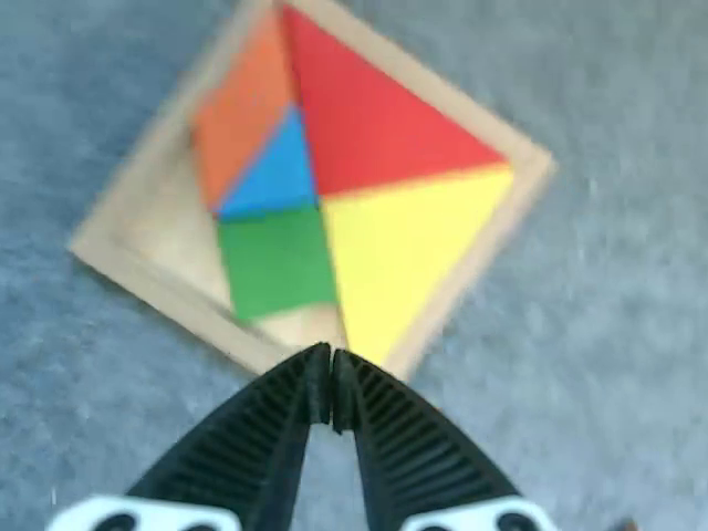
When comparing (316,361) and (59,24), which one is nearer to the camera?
(316,361)

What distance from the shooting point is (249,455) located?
88 mm

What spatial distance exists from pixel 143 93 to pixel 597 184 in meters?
0.167

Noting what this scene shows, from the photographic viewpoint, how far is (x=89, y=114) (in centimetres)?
17.5

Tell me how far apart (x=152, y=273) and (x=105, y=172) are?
4.0 cm

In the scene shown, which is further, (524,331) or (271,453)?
(524,331)

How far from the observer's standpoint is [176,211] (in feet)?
0.575

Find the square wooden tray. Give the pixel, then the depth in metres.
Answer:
(531,166), 0.175 metres

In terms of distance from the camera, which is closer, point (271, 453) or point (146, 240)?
point (271, 453)

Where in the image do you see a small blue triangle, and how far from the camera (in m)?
(271, 178), 0.169 m

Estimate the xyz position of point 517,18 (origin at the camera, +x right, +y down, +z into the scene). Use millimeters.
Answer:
(55, -90, 183)

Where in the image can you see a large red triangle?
[365, 123]

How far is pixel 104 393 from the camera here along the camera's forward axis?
0.584ft

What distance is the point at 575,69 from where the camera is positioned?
7.24 inches

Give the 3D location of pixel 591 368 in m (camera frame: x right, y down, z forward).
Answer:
(0.084, 0.038, 0.186)

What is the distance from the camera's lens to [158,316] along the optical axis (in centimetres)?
17.8

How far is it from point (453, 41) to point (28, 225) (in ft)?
0.538

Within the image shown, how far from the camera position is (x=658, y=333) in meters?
0.187

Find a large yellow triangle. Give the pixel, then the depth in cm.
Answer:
(404,260), 17.3 cm

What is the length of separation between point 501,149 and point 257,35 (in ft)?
0.301

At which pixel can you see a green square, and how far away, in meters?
[278, 262], 0.170 meters

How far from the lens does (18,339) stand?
176 millimetres
